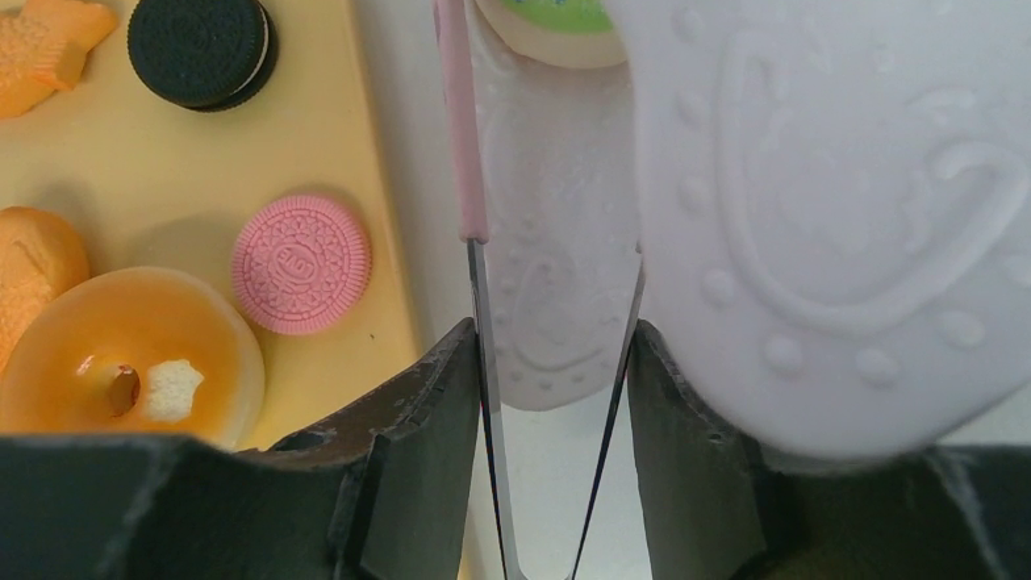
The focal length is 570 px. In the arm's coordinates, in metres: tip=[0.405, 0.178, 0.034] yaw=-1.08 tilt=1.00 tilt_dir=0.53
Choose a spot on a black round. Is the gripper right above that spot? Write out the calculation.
Black round: pixel (199, 26)
Going straight down, the gripper lands at: (563, 328)
Gap right in the picture ≈ -0.120 m
Gap up in the picture ≈ 0.099 m
Picture right, in the arm's axes = (cos(yaw), sin(yaw)) = (cos(-1.08), sin(-1.08)) = (0.471, -0.882)
Picture up, in the arm's axes = (-sin(yaw), cos(yaw)) = (0.882, 0.471)
Move = gap right · picture right + gap up · picture up = -0.120 · (0.471, -0.882) + 0.099 · (0.882, 0.471) = (0.031, 0.152) m
Goal = tip + move = (0.405, 0.178) + (0.031, 0.152) = (0.436, 0.330) m
Length of the move = √(0.031² + 0.152²) = 0.155 m
Lined up (within 0.02 m)? 0.155 ≥ 0.02, so no
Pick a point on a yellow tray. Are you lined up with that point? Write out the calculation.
Yellow tray: pixel (157, 172)
Going straight down, the gripper lands at: (563, 328)
Gap right in the picture ≈ -0.139 m
Gap up in the picture ≈ 0.053 m
Picture right, in the arm's axes = (cos(yaw), sin(yaw)) = (cos(-1.08), sin(-1.08)) = (0.471, -0.882)
Picture up, in the arm's axes = (-sin(yaw), cos(yaw)) = (0.882, 0.471)
Move = gap right · picture right + gap up · picture up = -0.139 · (0.471, -0.882) + 0.053 · (0.882, 0.471) = (-0.019, 0.148) m
Goal = tip + move = (0.405, 0.178) + (-0.019, 0.148) = (0.386, 0.326) m
Length of the move = √((-0.019)² + 0.148²) = 0.149 m
Lined up (within 0.02 m)? 0.149 ≥ 0.02, so no
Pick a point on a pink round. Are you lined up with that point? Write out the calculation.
Pink round: pixel (300, 254)
Going straight down, the gripper lands at: (563, 328)
Gap right in the picture ≈ -0.083 m
Gap up in the picture ≈ 0.023 m
Picture right, in the arm's axes = (cos(yaw), sin(yaw)) = (cos(-1.08), sin(-1.08)) = (0.471, -0.882)
Picture up, in the arm's axes = (-sin(yaw), cos(yaw)) = (0.882, 0.471)
Move = gap right · picture right + gap up · picture up = -0.083 · (0.471, -0.882) + 0.023 · (0.882, 0.471) = (-0.019, 0.084) m
Goal = tip + move = (0.405, 0.178) + (-0.019, 0.084) = (0.386, 0.262) m
Length of the move = √((-0.019)² + 0.084²) = 0.086 m
Lined up (within 0.02 m)? 0.086 ≥ 0.02, so no
